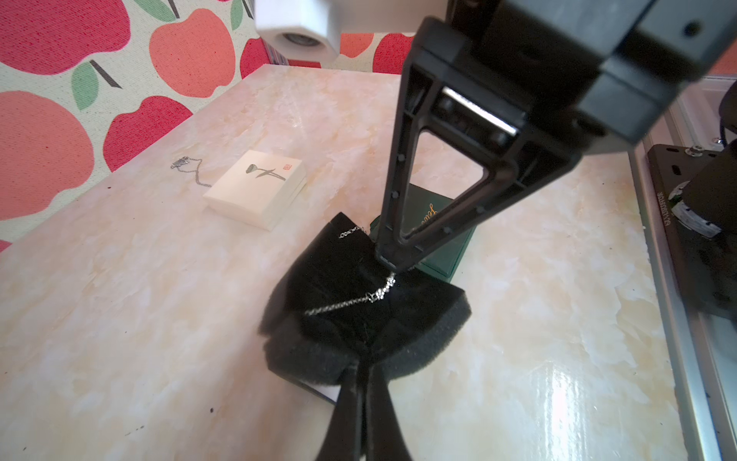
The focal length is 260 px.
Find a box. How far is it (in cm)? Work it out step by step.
Position in the image: (254, 193)
Opposite edges: (234, 218), (277, 155)
Size in pixels = sqrt((277 - 234)^2 + (218 - 155)^2) = 76 px
Actual size: about 9.0 cm
Distance from the camera = focal length * actual size / size in pixels = 260 * 9.0 / 76 = 30.8 cm
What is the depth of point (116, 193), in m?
0.390
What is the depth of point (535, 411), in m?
0.176
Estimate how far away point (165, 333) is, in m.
0.244
